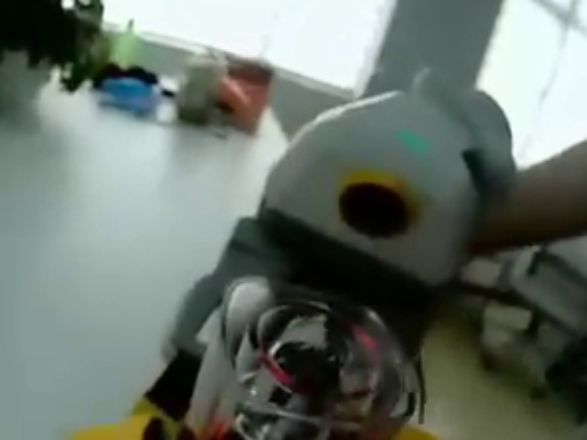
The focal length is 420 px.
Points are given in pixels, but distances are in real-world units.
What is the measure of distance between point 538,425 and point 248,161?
1934 millimetres

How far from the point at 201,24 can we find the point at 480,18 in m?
1.62

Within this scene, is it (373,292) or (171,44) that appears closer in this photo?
(373,292)

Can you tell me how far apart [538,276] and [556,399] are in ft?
2.42

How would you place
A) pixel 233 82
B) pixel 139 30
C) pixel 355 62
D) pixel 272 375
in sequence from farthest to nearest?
pixel 355 62 > pixel 139 30 > pixel 233 82 > pixel 272 375

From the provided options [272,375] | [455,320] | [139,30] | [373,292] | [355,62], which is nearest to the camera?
[272,375]

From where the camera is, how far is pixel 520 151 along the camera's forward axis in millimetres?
2526

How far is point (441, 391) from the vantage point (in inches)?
67.94

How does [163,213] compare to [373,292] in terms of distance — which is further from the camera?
[163,213]

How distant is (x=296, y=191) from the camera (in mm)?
141

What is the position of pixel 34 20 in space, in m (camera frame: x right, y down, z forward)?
(-0.416, -0.335, 0.541)

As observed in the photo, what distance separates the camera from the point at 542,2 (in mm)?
2112

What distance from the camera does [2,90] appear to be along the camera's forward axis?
591mm

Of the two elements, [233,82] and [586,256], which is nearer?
[233,82]

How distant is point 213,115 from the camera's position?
1014 mm

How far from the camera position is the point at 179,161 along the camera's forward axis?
2.266 ft

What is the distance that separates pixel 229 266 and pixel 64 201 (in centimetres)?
35.7

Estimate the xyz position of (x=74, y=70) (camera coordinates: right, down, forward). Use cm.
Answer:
(-40.7, -28.8, 68.3)

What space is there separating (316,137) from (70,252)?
306 millimetres

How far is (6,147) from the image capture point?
49.9 centimetres

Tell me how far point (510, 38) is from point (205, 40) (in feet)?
6.03

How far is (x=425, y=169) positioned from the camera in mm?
125

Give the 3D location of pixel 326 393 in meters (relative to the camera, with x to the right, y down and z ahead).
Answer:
(0.008, 0.037, 0.085)
